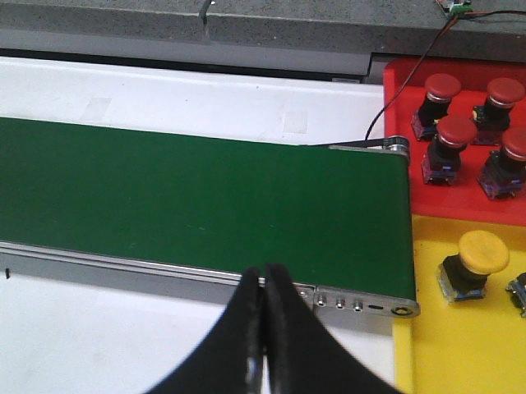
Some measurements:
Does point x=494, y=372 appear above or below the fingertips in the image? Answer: below
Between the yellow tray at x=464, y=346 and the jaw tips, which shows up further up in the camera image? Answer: the jaw tips
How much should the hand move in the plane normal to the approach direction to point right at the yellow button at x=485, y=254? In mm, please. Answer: right: 172 mm / down: 91 mm
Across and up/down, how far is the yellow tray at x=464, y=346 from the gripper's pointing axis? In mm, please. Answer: right: 172 mm / down: 181 mm
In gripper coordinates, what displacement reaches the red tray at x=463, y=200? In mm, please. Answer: right: 214 mm / down: 98 mm / forward: 313 mm
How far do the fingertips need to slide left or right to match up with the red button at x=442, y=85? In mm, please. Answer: right: 192 mm
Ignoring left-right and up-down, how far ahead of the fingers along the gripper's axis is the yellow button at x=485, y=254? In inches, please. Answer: 7.3 in
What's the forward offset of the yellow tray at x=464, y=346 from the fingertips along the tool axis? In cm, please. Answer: 18.5 cm
